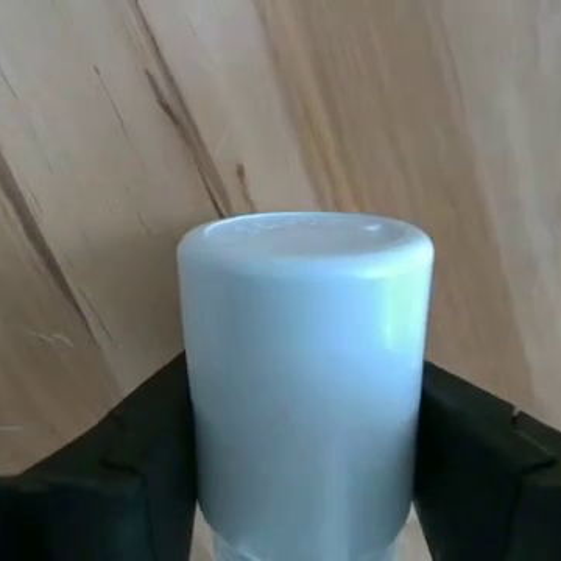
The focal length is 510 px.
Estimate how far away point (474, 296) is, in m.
0.103
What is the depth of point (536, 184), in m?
0.097
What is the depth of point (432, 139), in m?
0.095
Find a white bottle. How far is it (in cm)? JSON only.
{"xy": [304, 282], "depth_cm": 6.7}
